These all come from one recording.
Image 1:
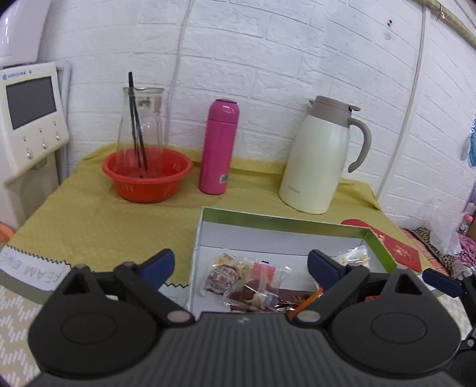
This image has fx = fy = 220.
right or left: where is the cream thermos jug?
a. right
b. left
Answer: a. right
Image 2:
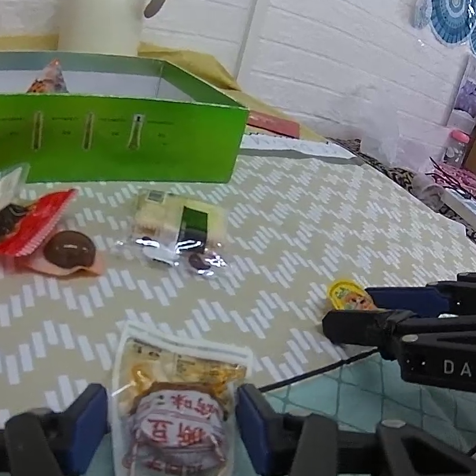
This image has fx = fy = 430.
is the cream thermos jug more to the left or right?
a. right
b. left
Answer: b. left
